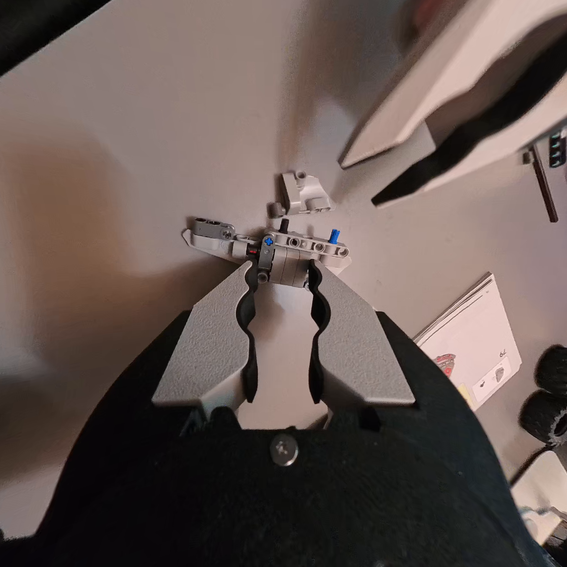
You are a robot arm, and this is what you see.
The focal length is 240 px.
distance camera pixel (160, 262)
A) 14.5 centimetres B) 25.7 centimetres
A) 14.5 centimetres
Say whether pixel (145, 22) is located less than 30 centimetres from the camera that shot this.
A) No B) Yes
B) Yes
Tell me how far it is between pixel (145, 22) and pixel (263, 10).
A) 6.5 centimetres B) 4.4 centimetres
A) 6.5 centimetres
